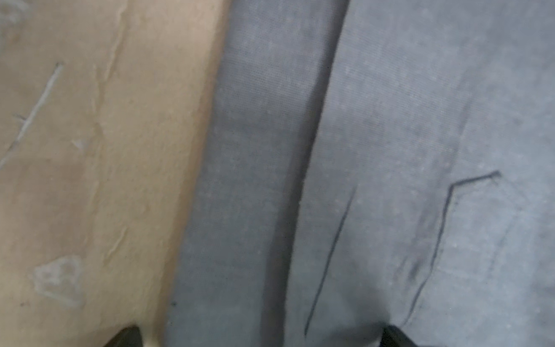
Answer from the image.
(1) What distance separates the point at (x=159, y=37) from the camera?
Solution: 6.6 cm from the camera.
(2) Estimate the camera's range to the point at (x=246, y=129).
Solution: The camera is 7.3 cm from the point at (x=246, y=129).
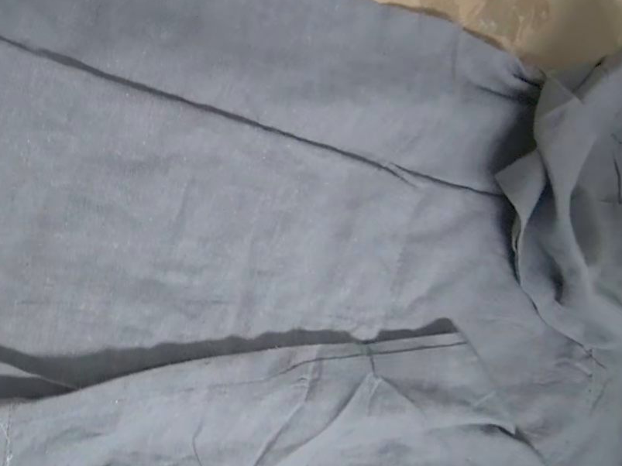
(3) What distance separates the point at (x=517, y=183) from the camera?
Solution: 40.2 cm from the camera.
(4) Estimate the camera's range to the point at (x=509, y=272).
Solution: The camera is 45.0 cm from the point at (x=509, y=272).
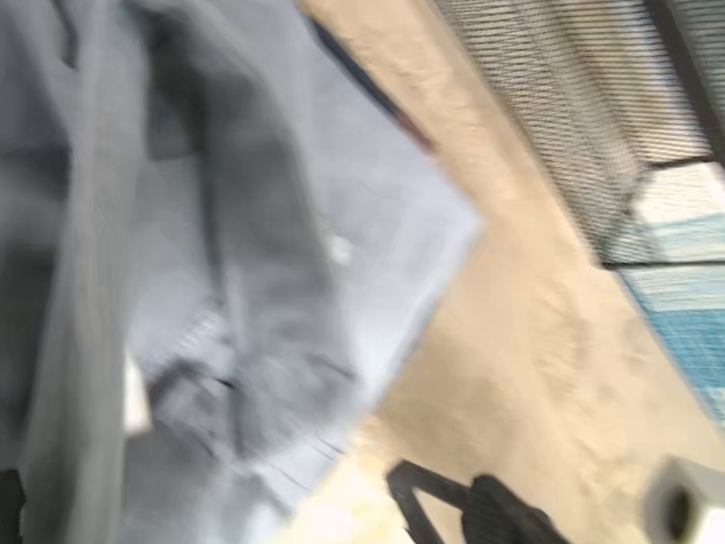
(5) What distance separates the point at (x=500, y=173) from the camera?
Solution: 50.4 cm from the camera.
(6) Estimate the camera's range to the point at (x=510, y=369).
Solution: The camera is 48.4 cm from the point at (x=510, y=369).
